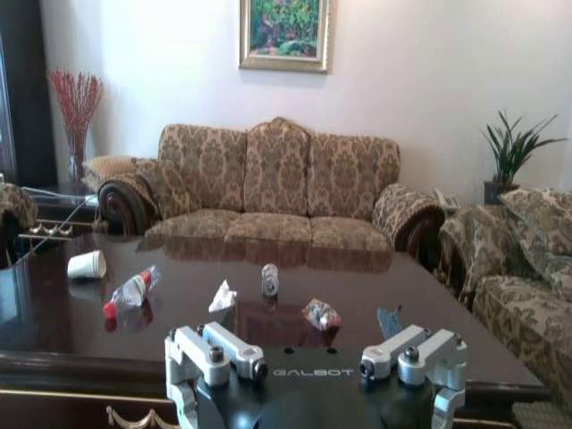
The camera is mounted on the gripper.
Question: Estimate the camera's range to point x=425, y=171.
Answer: 9.1 ft or so.

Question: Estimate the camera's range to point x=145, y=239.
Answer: 4.9 ft or so.

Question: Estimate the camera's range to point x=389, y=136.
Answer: 9.0 ft or so.

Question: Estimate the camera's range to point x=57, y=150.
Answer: 9.3 ft or so.

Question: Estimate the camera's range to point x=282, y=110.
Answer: 9.0 ft or so.

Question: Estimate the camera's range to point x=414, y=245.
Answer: 6.3 ft or so.

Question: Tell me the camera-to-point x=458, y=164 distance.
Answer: Close to 9.0 ft.

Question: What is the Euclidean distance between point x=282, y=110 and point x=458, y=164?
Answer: Around 5.6 ft.

